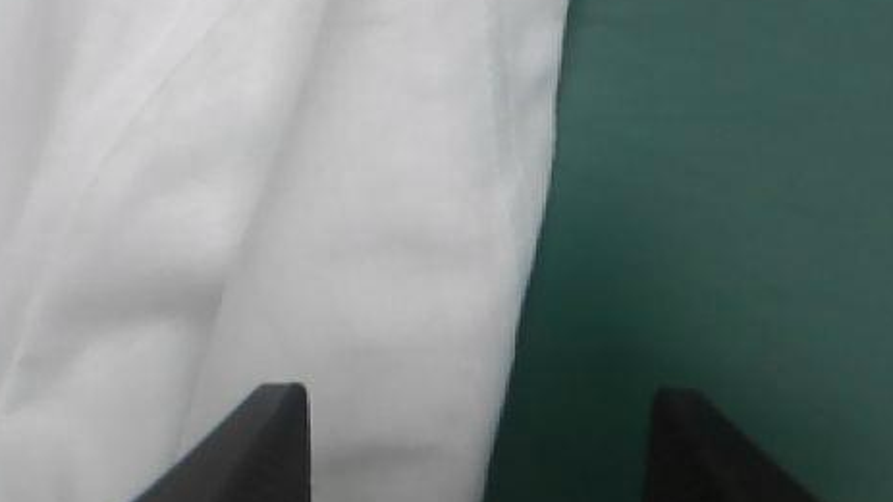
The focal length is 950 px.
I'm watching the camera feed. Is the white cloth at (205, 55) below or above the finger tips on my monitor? The white cloth at (205, 55) appears above the finger tips in the picture.
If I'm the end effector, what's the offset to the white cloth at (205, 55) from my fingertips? It needs 1.9 inches left, 1.5 inches up and 2.4 inches forward.
